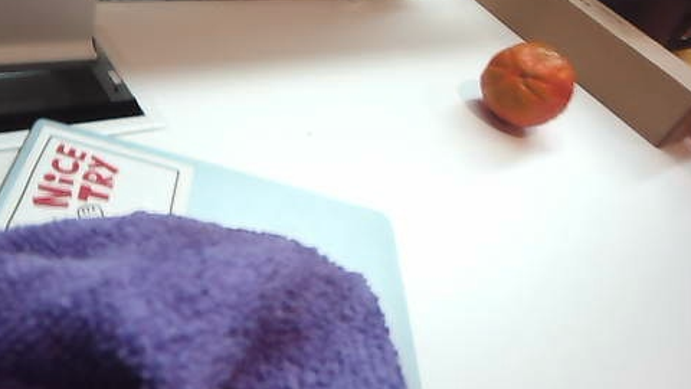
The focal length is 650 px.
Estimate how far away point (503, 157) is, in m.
0.560
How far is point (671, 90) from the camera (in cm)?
66.0
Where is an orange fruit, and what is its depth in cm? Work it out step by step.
Pixel: (529, 81)
Edges: (497, 53), (557, 113)
Span in pixels = sqrt((557 - 497)^2 + (113 - 53)^2) = 85 px
Real span ≈ 7.3 cm
Distance from the camera = focal length * real span / span in pixels = 650 * 7.3 / 85 = 55.8 cm
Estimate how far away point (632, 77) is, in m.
0.689
